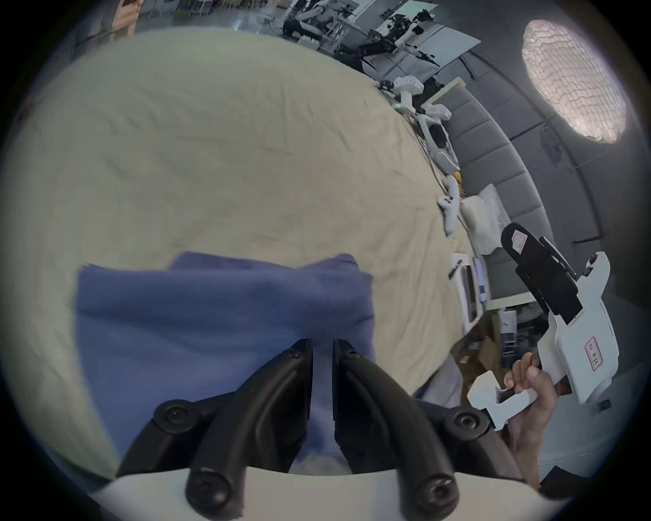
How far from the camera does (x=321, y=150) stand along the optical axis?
26.1 centimetres

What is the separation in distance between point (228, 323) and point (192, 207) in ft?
0.35

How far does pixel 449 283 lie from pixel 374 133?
1.283 ft

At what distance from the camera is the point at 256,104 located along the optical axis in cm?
22.0

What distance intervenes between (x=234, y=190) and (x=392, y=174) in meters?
0.32

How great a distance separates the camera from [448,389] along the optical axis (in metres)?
0.28

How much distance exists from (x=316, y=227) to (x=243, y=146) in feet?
0.44

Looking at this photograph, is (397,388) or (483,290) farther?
(483,290)

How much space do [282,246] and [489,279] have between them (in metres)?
0.89

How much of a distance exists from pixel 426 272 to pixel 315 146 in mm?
287

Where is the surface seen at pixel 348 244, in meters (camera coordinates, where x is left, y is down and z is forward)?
(-0.028, -0.021, 0.234)

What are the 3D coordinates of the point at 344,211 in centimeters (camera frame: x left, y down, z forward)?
(-2.4, -6.5, 24.7)

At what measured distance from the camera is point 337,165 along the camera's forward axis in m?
0.27

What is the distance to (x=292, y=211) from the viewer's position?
20.3 cm

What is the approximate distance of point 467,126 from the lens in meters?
0.62

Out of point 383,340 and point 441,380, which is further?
point 441,380

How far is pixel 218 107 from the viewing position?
18.3 centimetres

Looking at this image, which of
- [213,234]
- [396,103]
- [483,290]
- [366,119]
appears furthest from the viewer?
[396,103]

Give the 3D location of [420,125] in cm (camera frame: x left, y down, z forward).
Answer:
(-38.4, -54.9, 58.8)

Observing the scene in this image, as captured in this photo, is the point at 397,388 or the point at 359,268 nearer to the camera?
the point at 397,388

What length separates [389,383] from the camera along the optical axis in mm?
65

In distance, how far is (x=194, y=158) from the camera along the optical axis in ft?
0.50

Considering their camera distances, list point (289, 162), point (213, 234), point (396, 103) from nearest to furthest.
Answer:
1. point (213, 234)
2. point (289, 162)
3. point (396, 103)
